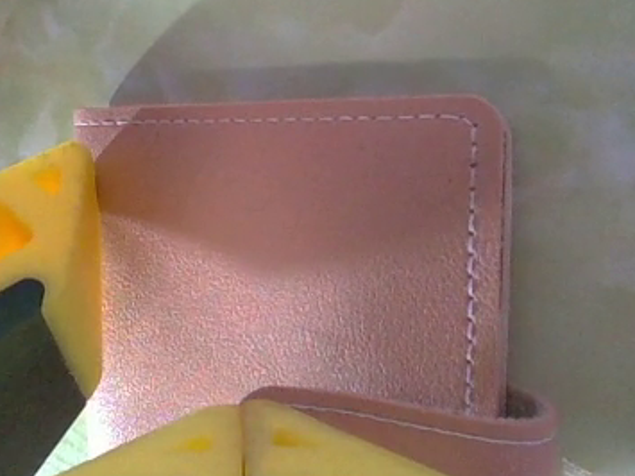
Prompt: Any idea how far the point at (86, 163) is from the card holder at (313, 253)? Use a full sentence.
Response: Taking depth into account, the point at (86, 163) and the card holder at (313, 253) are 4.2 cm apart.

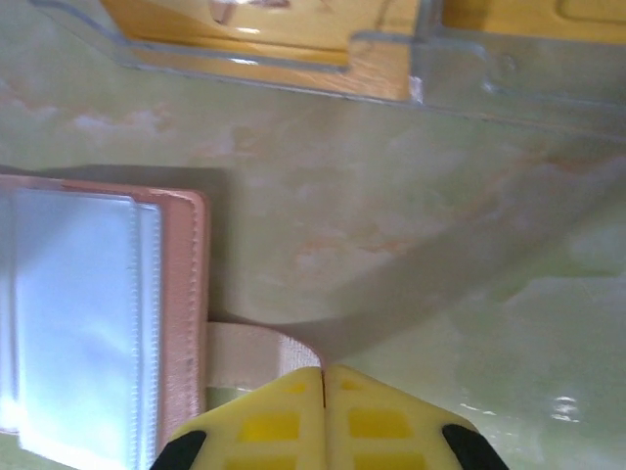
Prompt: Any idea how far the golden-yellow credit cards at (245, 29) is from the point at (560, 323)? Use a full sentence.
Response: Taking depth into account, the golden-yellow credit cards at (245, 29) and the point at (560, 323) are 10.9 cm apart.

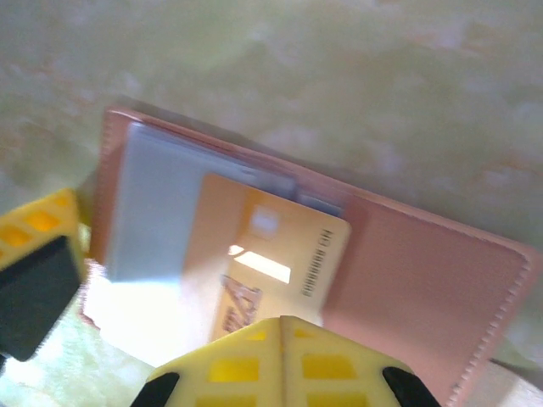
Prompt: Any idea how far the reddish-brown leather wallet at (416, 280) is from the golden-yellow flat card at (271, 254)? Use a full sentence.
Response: Taking depth into account, the reddish-brown leather wallet at (416, 280) and the golden-yellow flat card at (271, 254) are 5.1 cm apart.

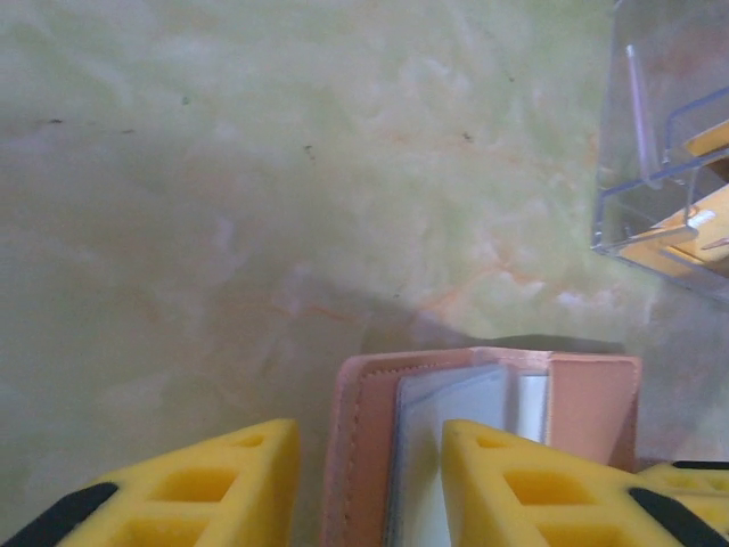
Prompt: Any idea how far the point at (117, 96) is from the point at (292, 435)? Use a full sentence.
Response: Taking depth into account, the point at (117, 96) and the point at (292, 435) are 7.4 cm apart.

